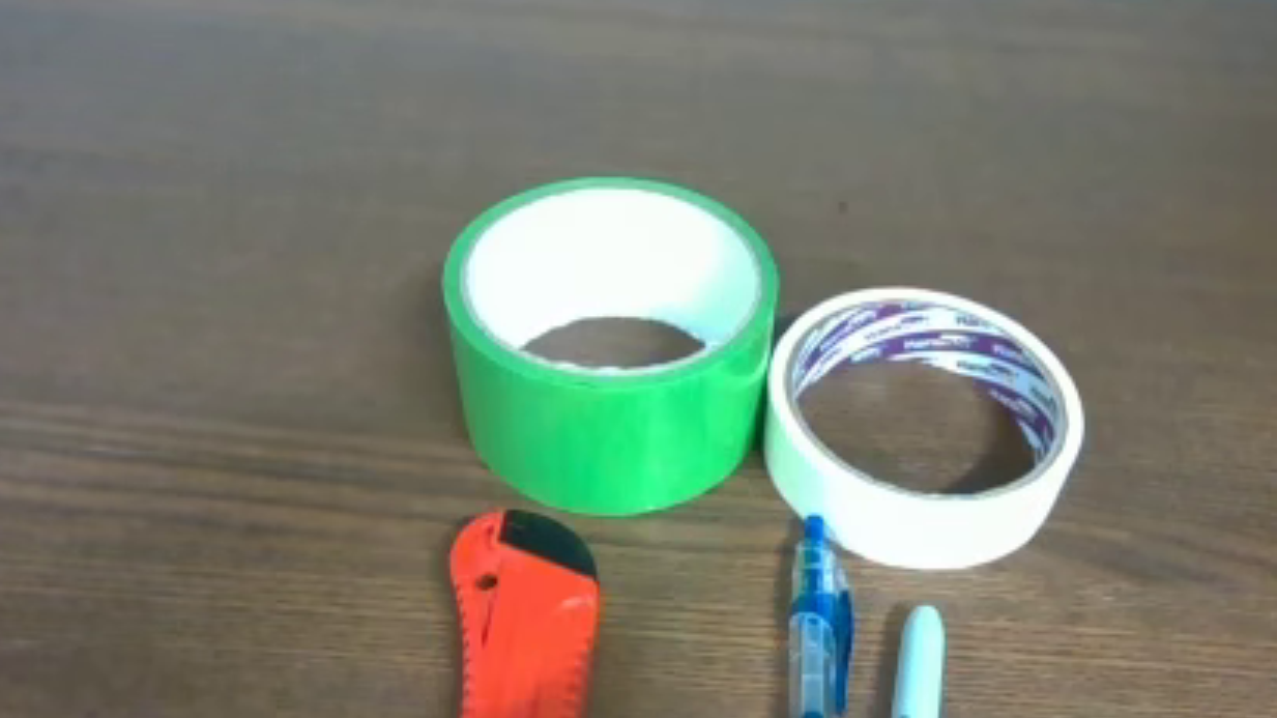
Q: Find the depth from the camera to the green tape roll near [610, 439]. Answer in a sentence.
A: Along the camera's viewing axis, the green tape roll near [610, 439] is 0.257 metres out.
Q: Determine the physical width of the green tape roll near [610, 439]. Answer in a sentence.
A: The real width of the green tape roll near [610, 439] is roughly 0.080 metres.
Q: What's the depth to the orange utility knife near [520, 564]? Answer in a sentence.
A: The orange utility knife near [520, 564] lies at roughly 0.248 metres from the camera.
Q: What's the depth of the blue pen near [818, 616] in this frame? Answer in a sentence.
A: The camera sees the blue pen near [818, 616] at a depth of 0.254 metres.
